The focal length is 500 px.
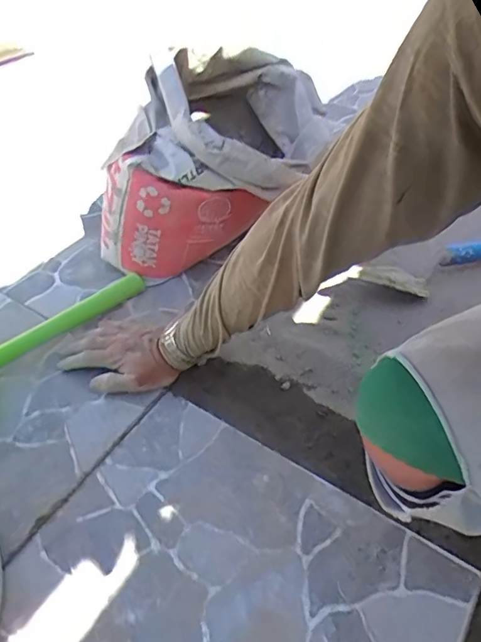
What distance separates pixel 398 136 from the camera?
307 mm

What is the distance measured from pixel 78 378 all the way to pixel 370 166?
479 millimetres

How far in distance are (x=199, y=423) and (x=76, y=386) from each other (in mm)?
175

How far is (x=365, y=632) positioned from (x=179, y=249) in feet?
1.74

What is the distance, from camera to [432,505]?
0.40 m

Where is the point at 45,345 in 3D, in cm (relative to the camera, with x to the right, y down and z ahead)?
(-27.1, 3.4, 69.1)

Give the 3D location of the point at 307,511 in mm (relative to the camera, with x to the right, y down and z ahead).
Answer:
(73, 207, 543)

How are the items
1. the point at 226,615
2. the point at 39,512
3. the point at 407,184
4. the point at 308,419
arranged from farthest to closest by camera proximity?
the point at 308,419
the point at 39,512
the point at 226,615
the point at 407,184

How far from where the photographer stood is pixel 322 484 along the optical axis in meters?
0.56

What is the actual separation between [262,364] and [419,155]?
0.41 metres

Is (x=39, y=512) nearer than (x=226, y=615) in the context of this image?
No

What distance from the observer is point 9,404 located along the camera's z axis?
2.092ft

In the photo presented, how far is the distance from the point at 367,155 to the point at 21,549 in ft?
1.66

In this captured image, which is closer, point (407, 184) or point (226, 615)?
point (407, 184)

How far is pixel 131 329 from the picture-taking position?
27.25 inches

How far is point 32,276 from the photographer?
783mm

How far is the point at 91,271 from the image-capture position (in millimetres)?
810

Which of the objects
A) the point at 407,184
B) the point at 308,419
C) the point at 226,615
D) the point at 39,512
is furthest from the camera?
the point at 308,419

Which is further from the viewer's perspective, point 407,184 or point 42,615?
point 42,615

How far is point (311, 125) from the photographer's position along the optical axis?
764 mm

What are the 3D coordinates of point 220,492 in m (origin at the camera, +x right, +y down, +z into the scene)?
(-0.022, 0.192, 0.559)

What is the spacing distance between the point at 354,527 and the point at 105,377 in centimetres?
35.0

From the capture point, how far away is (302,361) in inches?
26.71
